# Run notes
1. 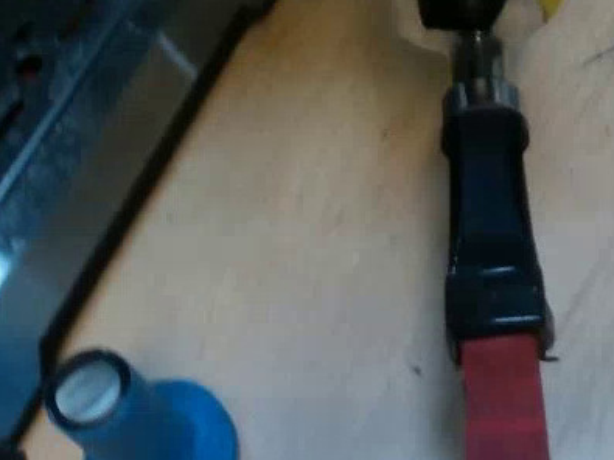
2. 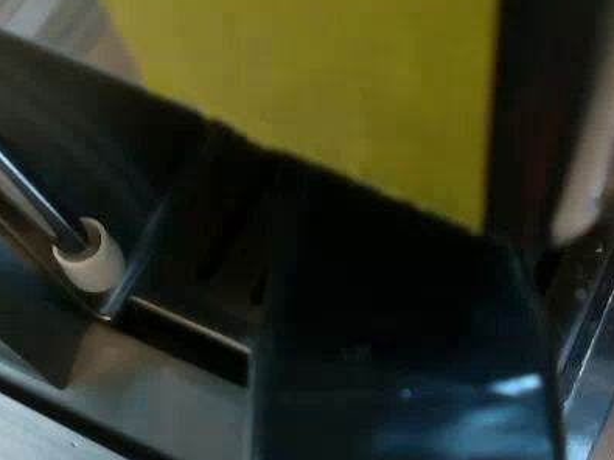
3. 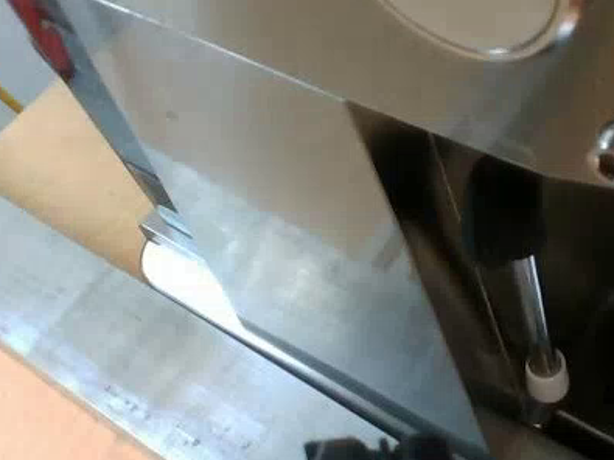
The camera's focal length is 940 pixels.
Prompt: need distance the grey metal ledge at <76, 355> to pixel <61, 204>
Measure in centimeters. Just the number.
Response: 8.4

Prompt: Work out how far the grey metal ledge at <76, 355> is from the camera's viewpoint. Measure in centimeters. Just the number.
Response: 38.4

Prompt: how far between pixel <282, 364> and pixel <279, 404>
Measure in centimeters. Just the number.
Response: 2.2

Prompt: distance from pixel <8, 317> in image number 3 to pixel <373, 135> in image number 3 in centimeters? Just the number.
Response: 25.4

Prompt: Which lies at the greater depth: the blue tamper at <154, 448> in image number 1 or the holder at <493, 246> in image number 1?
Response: blue tamper

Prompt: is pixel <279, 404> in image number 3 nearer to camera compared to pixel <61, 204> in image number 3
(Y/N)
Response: Y.

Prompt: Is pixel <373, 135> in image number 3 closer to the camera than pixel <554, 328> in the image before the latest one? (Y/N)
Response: Y.

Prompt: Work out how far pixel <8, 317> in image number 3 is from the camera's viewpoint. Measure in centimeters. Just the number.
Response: 40.7

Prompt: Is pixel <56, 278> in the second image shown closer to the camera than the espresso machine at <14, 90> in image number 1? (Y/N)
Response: Y.

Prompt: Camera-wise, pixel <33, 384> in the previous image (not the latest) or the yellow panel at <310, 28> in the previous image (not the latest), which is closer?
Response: yellow panel at <310, 28> in the previous image (not the latest)

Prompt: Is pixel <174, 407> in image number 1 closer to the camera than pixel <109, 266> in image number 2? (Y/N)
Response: N.

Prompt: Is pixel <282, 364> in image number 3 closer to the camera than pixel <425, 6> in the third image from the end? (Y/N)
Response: N.

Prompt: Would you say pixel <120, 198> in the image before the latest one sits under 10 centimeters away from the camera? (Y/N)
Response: N.

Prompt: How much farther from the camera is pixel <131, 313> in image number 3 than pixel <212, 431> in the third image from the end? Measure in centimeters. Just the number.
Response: 7.6

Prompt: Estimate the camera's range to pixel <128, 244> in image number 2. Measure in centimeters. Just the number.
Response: 25.1

